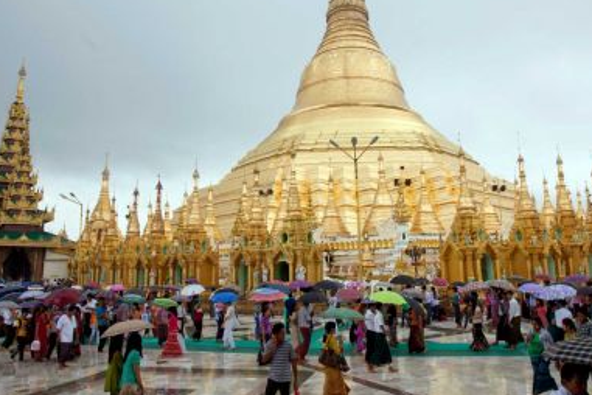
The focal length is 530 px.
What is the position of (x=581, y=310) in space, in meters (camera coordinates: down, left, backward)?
(2.64, -6.71, -12.19)

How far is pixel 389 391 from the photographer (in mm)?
9809

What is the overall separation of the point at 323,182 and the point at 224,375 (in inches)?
930

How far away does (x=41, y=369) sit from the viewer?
538 inches

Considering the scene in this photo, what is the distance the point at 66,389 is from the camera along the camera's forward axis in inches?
435

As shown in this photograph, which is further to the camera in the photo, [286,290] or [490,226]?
[490,226]

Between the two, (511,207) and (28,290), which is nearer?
(28,290)

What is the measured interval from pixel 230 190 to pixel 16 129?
27.0 m

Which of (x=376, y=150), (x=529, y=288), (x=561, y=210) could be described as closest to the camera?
(x=529, y=288)

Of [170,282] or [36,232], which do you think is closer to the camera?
[170,282]

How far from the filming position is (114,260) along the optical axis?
111 feet

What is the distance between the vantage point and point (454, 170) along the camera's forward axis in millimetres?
36637

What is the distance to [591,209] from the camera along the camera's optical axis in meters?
27.8

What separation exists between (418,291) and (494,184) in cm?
2471

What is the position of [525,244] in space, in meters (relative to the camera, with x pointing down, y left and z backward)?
(2.21, -10.80, -24.45)

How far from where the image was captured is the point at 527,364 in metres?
12.0

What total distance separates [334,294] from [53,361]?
8489 millimetres

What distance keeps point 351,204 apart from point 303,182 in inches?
157

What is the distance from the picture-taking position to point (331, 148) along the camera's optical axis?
37.4 metres

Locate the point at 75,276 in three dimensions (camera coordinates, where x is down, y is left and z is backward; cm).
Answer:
(596, 1682, -4244)

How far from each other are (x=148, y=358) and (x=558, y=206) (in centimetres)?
2364

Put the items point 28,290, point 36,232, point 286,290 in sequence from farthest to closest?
point 36,232 > point 28,290 > point 286,290

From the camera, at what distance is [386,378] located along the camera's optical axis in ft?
35.8
